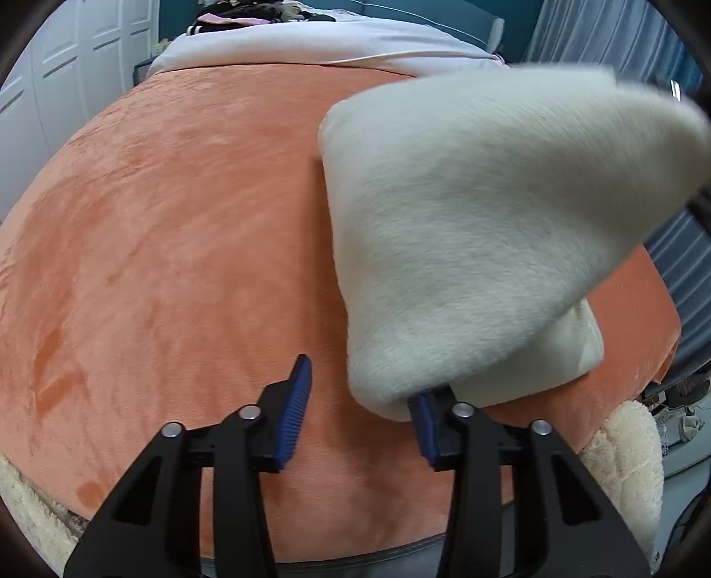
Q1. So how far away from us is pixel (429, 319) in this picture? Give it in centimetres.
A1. roughly 9.0 centimetres

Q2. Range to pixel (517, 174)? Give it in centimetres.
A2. roughly 8.1 centimetres

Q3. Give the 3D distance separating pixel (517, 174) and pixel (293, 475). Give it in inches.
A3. roughly 6.9 inches

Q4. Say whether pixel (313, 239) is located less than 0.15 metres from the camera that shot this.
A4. no

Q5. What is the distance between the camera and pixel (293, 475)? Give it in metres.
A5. roughly 0.121 metres

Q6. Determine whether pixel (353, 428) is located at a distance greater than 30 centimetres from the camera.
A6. no

